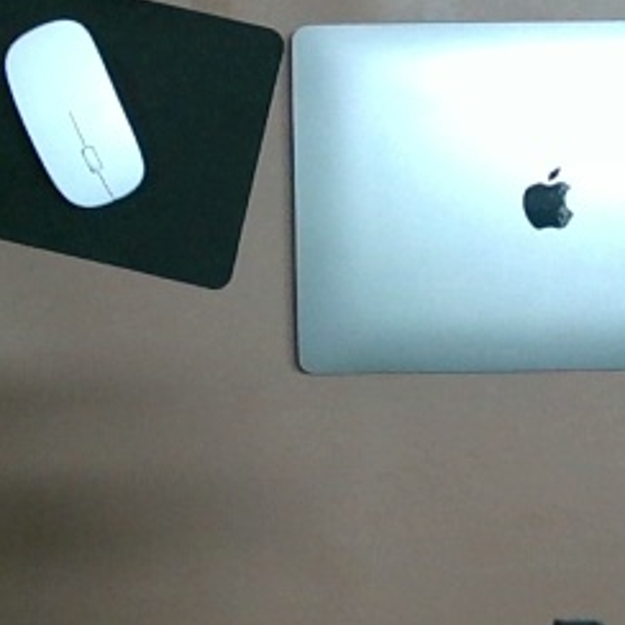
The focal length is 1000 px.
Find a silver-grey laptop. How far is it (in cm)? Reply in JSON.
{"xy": [534, 195], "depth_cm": 60.1}
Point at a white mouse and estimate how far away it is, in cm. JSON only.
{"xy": [73, 116], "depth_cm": 58.5}
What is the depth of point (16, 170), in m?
0.608
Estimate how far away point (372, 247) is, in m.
0.605
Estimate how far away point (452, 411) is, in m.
0.618
